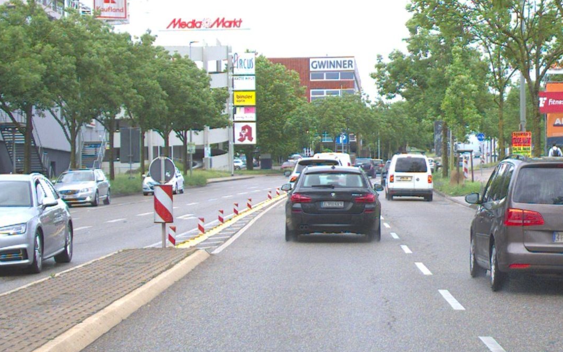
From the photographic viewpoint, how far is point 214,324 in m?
17.1

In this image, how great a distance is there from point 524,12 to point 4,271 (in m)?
24.8

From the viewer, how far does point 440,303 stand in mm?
19581

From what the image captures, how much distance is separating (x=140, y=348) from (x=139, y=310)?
2605mm

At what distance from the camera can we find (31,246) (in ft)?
81.5

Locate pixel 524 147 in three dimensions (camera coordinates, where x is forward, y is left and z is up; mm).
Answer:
(59270, -8010, 922)

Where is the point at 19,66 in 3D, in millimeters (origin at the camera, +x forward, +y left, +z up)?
(70944, 10199, 4244)

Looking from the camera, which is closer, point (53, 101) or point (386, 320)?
point (386, 320)

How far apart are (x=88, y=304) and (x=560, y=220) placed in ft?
18.4

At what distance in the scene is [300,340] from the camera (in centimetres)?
1555

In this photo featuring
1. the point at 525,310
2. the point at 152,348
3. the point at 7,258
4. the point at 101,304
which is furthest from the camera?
the point at 7,258

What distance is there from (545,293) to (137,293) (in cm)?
514

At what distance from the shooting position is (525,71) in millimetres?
58665

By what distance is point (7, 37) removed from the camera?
71.8 m

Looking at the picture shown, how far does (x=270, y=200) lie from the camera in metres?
54.1

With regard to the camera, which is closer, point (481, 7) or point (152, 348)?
point (152, 348)

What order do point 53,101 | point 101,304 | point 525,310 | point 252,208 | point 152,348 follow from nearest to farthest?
point 152,348 → point 101,304 → point 525,310 → point 252,208 → point 53,101

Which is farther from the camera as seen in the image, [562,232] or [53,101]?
[53,101]

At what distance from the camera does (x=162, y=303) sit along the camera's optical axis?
18.9 meters

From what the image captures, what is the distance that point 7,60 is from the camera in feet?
233

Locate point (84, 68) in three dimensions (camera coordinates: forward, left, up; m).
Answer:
(78.70, 8.51, 4.62)

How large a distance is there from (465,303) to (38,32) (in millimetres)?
53507

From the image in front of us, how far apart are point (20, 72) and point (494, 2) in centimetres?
2779
